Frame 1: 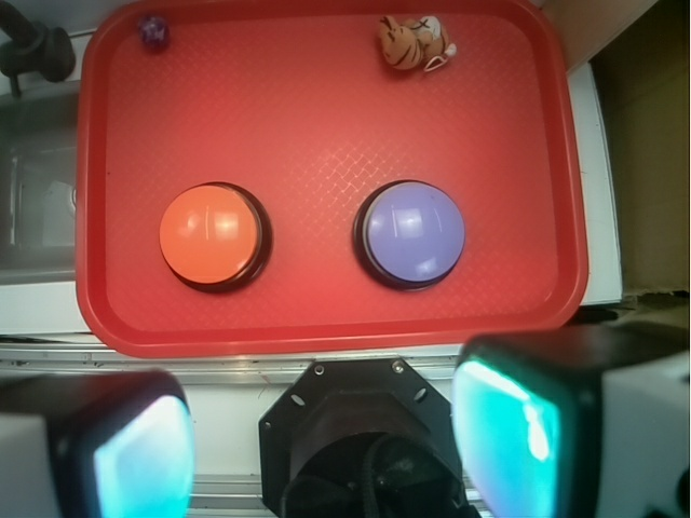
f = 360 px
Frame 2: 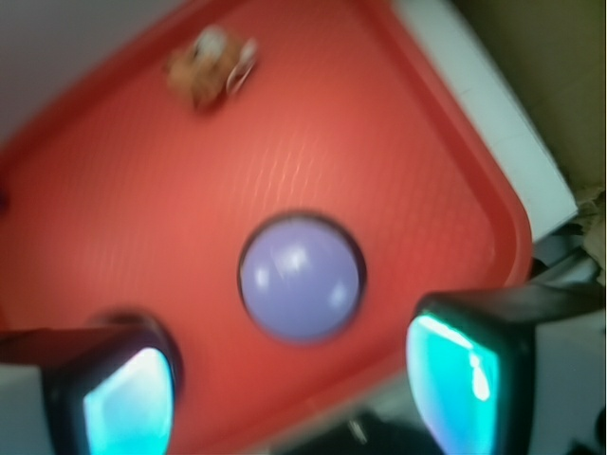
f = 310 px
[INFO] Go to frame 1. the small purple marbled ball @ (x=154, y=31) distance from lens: 0.288m
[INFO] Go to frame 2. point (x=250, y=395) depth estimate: 0.222m
